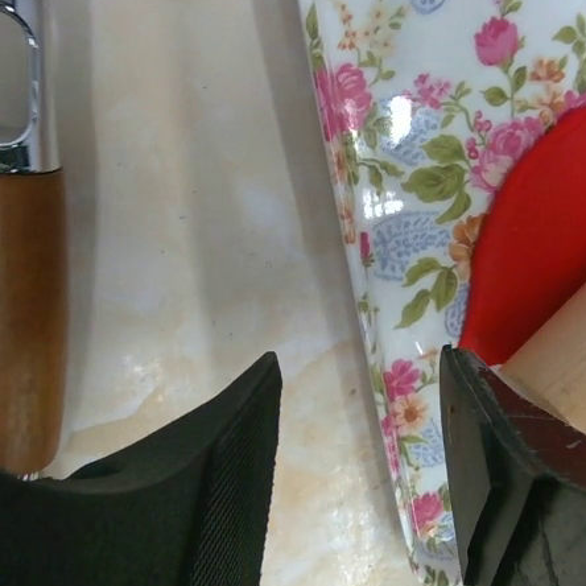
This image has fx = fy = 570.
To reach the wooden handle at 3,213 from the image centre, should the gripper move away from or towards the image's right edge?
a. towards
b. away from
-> b
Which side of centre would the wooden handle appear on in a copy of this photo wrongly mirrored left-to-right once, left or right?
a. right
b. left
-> a
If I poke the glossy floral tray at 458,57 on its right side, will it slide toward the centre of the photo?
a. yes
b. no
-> a
